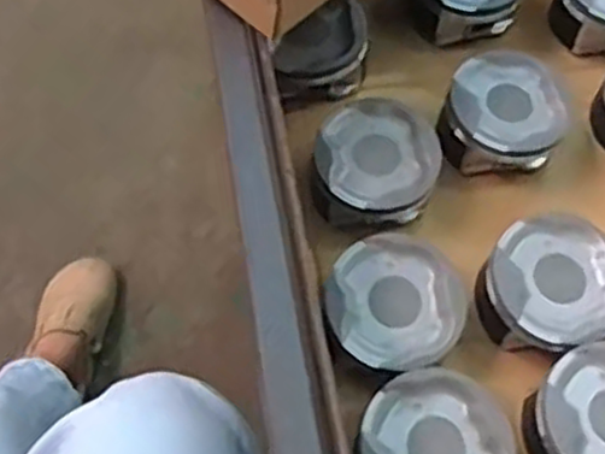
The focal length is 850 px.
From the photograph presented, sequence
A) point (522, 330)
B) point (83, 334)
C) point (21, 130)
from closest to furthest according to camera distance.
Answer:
point (522, 330) → point (83, 334) → point (21, 130)

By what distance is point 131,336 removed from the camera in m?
1.123

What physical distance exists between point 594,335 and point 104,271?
714 mm

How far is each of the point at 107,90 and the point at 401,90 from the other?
638 millimetres

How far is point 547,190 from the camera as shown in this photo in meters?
0.676

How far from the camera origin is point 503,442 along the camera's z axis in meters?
0.532

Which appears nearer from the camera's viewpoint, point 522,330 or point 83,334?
point 522,330

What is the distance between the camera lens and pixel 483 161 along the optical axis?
0.666 m

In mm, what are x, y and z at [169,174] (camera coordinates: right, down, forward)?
(-192, -78, 1211)

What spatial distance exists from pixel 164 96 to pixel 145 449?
0.763m

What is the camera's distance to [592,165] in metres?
0.686

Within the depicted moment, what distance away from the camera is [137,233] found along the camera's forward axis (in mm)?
1195

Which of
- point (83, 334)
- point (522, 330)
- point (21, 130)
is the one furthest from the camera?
point (21, 130)

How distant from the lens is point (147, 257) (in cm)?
119.5

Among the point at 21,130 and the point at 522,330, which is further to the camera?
the point at 21,130

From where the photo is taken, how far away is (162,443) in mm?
555

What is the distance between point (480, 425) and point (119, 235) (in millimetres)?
756

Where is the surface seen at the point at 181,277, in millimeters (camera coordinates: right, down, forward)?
(-170, 68, 1199)

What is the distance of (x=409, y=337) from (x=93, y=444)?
0.216m

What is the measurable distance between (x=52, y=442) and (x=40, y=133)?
0.686 metres

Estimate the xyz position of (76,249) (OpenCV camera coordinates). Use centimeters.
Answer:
(-31.4, 3.0, 117.9)

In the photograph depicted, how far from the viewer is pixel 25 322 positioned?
1125 mm
